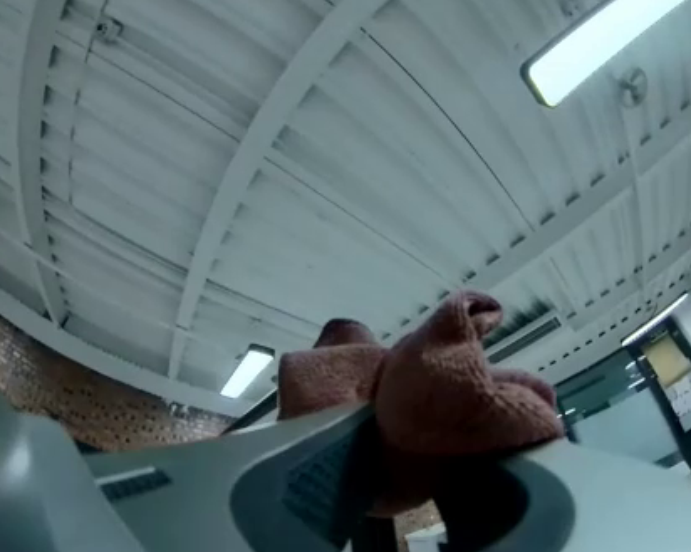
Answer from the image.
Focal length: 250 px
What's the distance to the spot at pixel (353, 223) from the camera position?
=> 147.6 centimeters
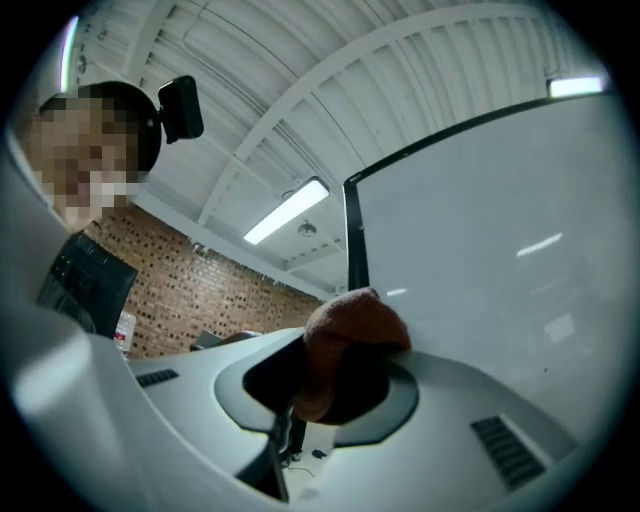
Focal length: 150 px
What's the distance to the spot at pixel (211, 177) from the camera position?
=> 139.1 centimeters
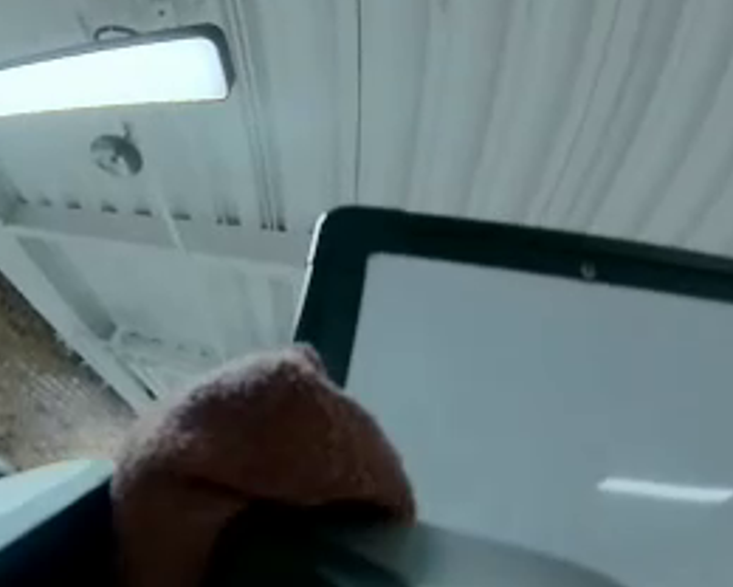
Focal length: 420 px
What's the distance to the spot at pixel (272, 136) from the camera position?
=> 154.7 centimeters
